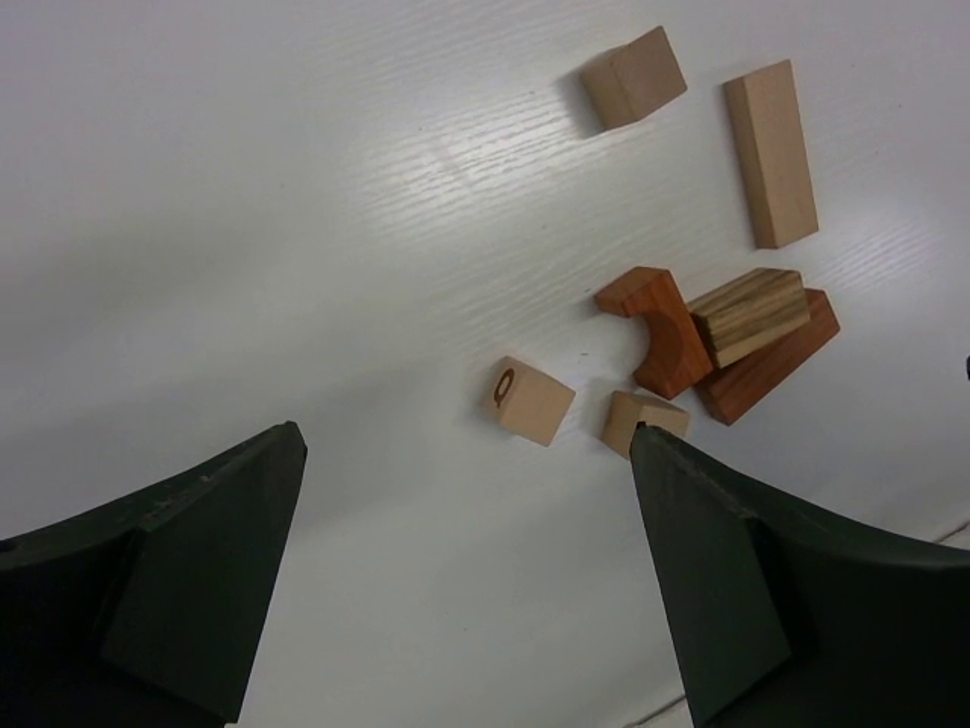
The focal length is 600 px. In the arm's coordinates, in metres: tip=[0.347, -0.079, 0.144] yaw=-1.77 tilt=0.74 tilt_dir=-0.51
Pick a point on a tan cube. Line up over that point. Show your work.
Tan cube: pixel (634, 79)
Spot straight below the gripper: (396, 355)
Gap right in the picture ~ 0.103 m
Gap up in the picture ~ 0.121 m
Picture right, in the arm's axes = (cos(yaw), sin(yaw)) = (cos(-1.77), sin(-1.77)) = (-0.198, -0.980)
Picture up, in the arm's axes = (-sin(yaw), cos(yaw)) = (0.980, -0.198)
Move = gap right * picture right + gap up * picture up = 0.103 * (-0.198, -0.980) + 0.121 * (0.980, -0.198) = (0.098, -0.125) m
Goal = tip + move = (0.347, -0.079) + (0.098, -0.125) = (0.445, -0.204) m
Distance to move = sqrt(0.098**2 + (-0.125)**2) = 0.159 m
Lined up already (within 0.02 m)? 0.159 >= 0.02, so no
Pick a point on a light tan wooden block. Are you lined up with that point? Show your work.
Light tan wooden block: pixel (526, 401)
Spot straight below the gripper: (396, 355)
Gap right in the picture ~ 0.056 m
Gap up in the picture ~ -0.020 m
Picture right, in the arm's axes = (cos(yaw), sin(yaw)) = (cos(-1.77), sin(-1.77)) = (-0.198, -0.980)
Picture up, in the arm's axes = (-sin(yaw), cos(yaw)) = (0.980, -0.198)
Move = gap right * picture right + gap up * picture up = 0.056 * (-0.198, -0.980) + (-0.020) * (0.980, -0.198) = (-0.031, -0.051) m
Goal = tip + move = (0.347, -0.079) + (-0.031, -0.051) = (0.316, -0.130) m
Distance to move = sqrt((-0.031)**2 + (-0.051)**2) = 0.060 m
Lined up (within 0.02 m)? 0.060 >= 0.02, so no
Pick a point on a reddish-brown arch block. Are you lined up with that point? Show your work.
Reddish-brown arch block: pixel (678, 363)
Spot straight below the gripper: (396, 355)
Gap right in the picture ~ 0.136 m
Gap up in the picture ~ -0.007 m
Picture right, in the arm's axes = (cos(yaw), sin(yaw)) = (cos(-1.77), sin(-1.77)) = (-0.198, -0.980)
Picture up, in the arm's axes = (-sin(yaw), cos(yaw)) = (0.980, -0.198)
Move = gap right * picture right + gap up * picture up = 0.136 * (-0.198, -0.980) + (-0.007) * (0.980, -0.198) = (-0.034, -0.132) m
Goal = tip + move = (0.347, -0.079) + (-0.034, -0.132) = (0.313, -0.211) m
Distance to move = sqrt((-0.034)**2 + (-0.132)**2) = 0.136 m
Lined up (within 0.02 m)? 0.136 >= 0.02, so no
